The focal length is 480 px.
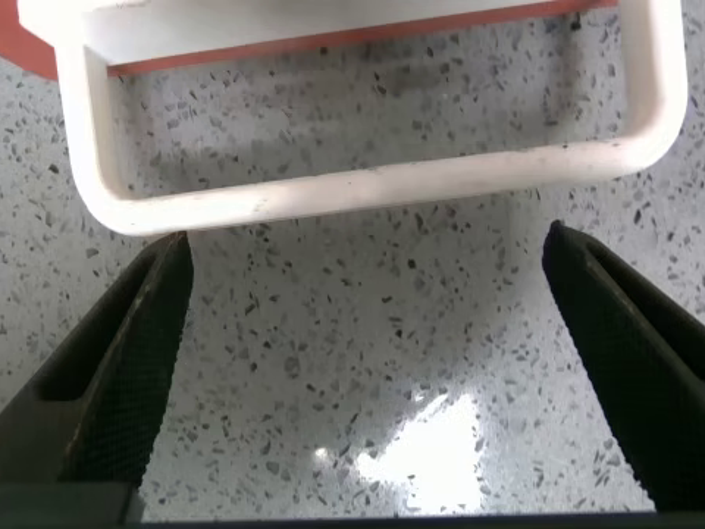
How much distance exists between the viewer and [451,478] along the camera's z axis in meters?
0.161

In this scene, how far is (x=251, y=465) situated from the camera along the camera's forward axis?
0.160m

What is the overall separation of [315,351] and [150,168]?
8.3 centimetres

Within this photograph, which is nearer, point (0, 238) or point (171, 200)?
point (171, 200)

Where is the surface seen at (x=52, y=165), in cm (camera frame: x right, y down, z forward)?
(-10.3, -3.4, 15.6)

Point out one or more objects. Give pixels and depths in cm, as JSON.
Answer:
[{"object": "white loop handle", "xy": [369, 185], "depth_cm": 11.3}]

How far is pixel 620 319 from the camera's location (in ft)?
0.297

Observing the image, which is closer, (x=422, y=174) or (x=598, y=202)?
(x=422, y=174)

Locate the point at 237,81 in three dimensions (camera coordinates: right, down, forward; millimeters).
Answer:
(-38, -61, 155)

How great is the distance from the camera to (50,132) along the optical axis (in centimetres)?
15.6

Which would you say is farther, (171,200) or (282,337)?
(282,337)

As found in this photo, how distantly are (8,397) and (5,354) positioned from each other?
1.5 cm

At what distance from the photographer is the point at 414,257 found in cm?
15.8

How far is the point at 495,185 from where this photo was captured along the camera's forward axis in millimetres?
114

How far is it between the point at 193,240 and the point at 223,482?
8.4 cm

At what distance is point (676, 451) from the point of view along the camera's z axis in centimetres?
7.7

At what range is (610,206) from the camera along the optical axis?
0.158 meters

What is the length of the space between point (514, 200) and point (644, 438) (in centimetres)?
8.9
